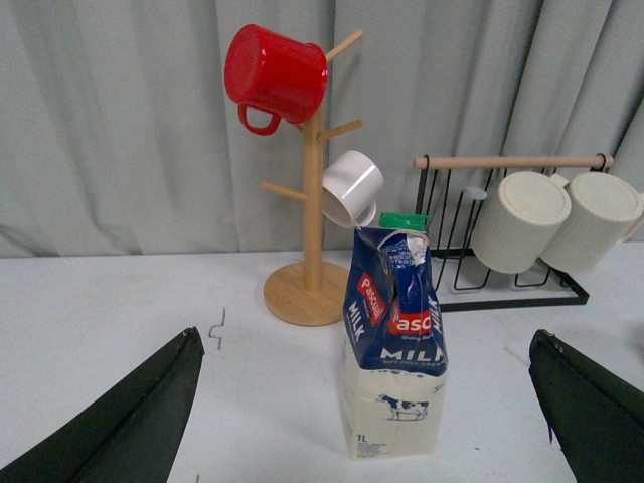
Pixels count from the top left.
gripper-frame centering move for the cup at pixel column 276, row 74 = left: 4.7 cm, then up: 2.7 cm
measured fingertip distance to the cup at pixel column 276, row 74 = 28.9 cm
